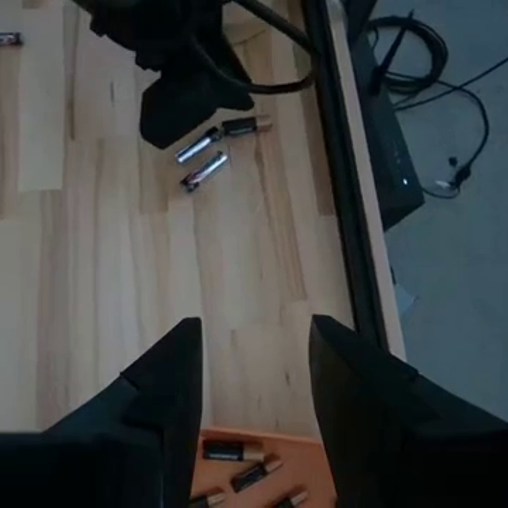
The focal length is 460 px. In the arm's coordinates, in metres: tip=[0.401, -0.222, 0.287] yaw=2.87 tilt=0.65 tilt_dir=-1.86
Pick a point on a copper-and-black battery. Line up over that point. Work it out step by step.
Copper-and-black battery: pixel (258, 472)
Where the gripper would land: (207, 376)
Error right in the image ≈ 0.041 m
Error up in the image ≈ -0.073 m
Image right, in the arm's axes = (cos(yaw), sin(yaw)) = (cos(2.87), sin(2.87)) = (-0.963, 0.268)
Image up, in the arm's axes = (-sin(yaw), cos(yaw)) = (-0.268, -0.963)
Move = error right · image right + error up · image up = 0.041 · (-0.963, 0.268) + (-0.073) · (-0.268, -0.963) = (-0.020, 0.081) m
Target = tip + move = (0.401, -0.222) + (-0.020, 0.081) = (0.381, -0.141) m
Distance to move = √((-0.020)² + 0.081²) = 0.083 m
Lined up before moving (within 0.02 m)? 0.083 ≥ 0.02, so no
